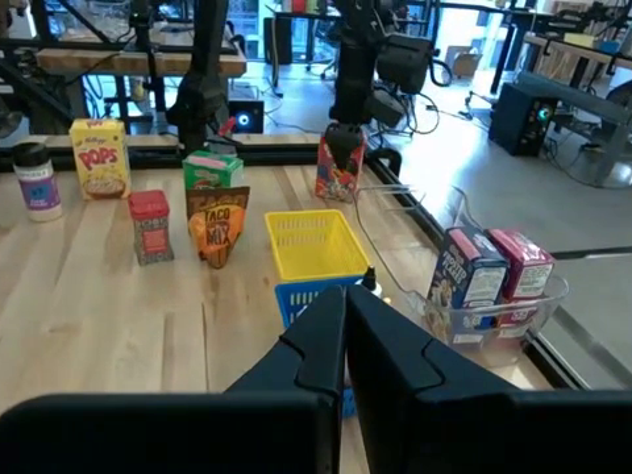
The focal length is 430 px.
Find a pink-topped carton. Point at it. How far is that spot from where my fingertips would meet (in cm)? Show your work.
Where the fingertips would meet: pixel (354, 310), depth ≈ 10.9 cm
Pink-topped carton: pixel (520, 269), depth ≈ 42.7 cm
Forward = object depth - fingertip depth = 42.7 - 10.9 = 31.8 cm
Right of the fingertips ≈ 19.7 cm
Down from the fingertips ≈ 1.3 cm
Distance = √(forward² + right² + down²) = √(31.8² + 19.7² + 1.3²) = 37.4 cm
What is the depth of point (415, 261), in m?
0.639
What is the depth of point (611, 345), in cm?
170.6
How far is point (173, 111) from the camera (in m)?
0.788
